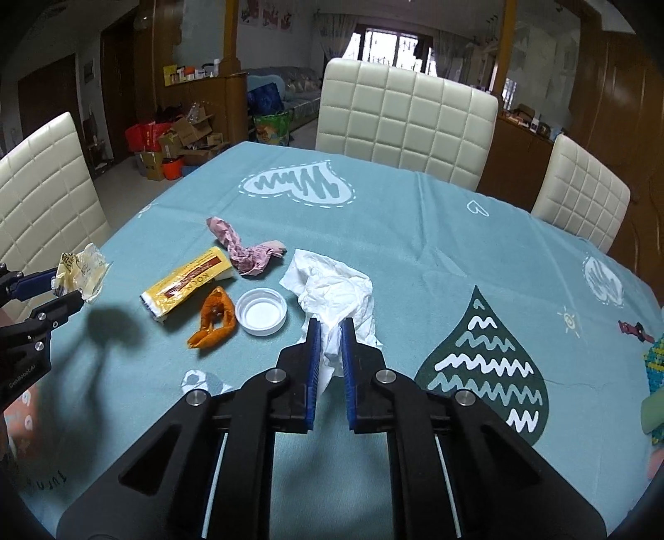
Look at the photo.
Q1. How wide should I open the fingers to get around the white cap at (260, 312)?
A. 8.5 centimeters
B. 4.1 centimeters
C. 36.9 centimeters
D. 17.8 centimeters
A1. B. 4.1 centimeters

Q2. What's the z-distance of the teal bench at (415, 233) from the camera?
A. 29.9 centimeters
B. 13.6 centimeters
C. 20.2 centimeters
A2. A. 29.9 centimeters

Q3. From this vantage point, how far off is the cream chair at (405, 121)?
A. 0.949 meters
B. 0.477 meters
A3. B. 0.477 meters

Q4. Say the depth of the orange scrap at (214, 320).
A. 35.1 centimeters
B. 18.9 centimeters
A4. B. 18.9 centimeters

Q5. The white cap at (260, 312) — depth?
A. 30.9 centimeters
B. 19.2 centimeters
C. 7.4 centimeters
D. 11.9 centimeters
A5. B. 19.2 centimeters

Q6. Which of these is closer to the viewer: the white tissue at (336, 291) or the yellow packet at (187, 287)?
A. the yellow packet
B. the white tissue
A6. B. the white tissue

